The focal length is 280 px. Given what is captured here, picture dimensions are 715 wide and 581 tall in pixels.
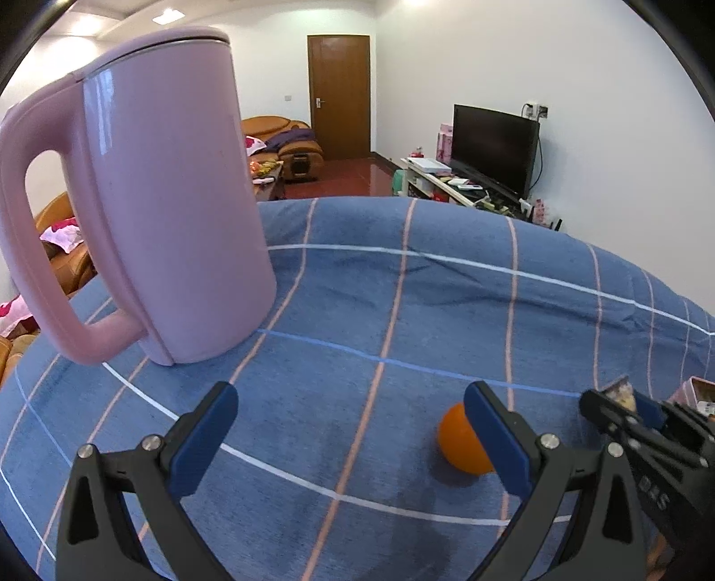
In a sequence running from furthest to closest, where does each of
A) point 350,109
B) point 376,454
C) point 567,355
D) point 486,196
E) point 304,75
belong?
point 350,109 → point 304,75 → point 486,196 → point 567,355 → point 376,454

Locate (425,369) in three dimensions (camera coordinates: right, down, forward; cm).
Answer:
(4.9, 4.1, 17.0)

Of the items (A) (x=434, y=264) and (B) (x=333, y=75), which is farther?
(B) (x=333, y=75)

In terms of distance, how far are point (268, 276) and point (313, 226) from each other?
0.205ft

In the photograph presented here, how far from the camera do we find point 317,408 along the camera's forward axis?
151 millimetres

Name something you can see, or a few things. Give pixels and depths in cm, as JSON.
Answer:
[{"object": "orange", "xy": [462, 439], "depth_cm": 11.0}, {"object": "blue checked cloth", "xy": [402, 291], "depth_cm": 20.9}, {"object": "pink kettle", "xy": [148, 201], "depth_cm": 10.5}]

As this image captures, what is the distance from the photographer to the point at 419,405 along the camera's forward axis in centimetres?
15.1

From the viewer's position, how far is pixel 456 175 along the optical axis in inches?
63.27

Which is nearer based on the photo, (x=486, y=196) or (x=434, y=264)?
(x=434, y=264)

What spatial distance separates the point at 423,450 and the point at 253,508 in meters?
0.095

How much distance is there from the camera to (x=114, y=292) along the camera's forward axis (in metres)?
0.123

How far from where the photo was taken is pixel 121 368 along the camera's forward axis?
0.538 feet

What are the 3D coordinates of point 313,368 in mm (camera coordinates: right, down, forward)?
(-24, 40, 173)

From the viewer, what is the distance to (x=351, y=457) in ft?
0.419

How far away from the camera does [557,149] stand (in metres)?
0.917

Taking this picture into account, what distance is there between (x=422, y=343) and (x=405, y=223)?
0.098 meters

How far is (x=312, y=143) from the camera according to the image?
2738 mm

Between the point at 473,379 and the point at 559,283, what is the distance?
11.2 cm
